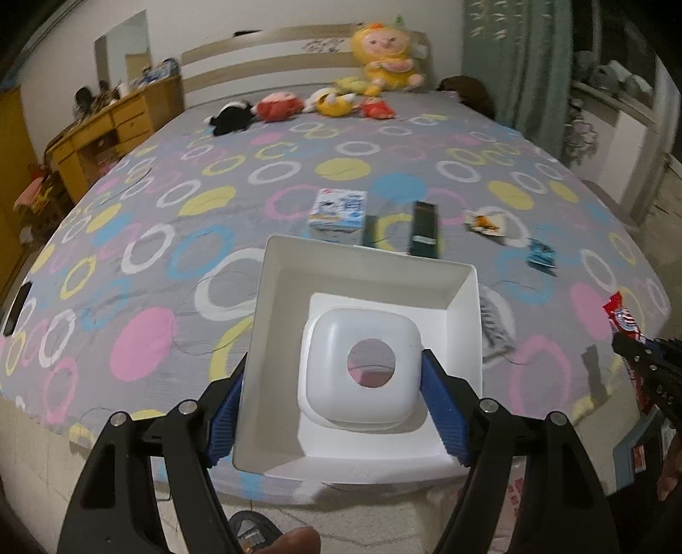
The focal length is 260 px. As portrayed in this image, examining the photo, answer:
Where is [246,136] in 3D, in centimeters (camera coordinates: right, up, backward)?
(-29.1, 47.3, -69.2)

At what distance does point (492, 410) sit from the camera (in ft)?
0.215

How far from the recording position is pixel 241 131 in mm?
744

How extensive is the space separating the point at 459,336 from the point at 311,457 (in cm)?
9.5

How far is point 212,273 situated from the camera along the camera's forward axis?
0.303 m

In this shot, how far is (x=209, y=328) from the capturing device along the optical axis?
0.251 metres

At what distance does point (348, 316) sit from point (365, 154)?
53.2 centimetres

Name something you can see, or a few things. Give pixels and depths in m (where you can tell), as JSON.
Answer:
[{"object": "white square bin", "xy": [362, 273], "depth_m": 0.136}, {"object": "wooden desk", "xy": [105, 128]}, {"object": "black phone", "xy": [17, 309]}, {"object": "green curtain", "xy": [516, 64]}]

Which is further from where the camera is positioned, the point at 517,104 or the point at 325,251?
the point at 517,104

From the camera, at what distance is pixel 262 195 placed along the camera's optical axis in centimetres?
42.1

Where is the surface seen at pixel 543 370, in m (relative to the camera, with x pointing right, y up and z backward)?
(0.218, -0.089, -0.205)

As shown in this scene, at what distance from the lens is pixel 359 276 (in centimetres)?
13.9

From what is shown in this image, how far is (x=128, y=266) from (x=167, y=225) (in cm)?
10.6

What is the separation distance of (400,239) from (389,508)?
1.013 ft

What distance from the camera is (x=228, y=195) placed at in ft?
1.409

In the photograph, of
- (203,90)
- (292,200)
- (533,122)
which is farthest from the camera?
(203,90)

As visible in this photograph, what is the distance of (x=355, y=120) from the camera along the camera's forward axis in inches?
29.99

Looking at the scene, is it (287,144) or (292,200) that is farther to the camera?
(287,144)
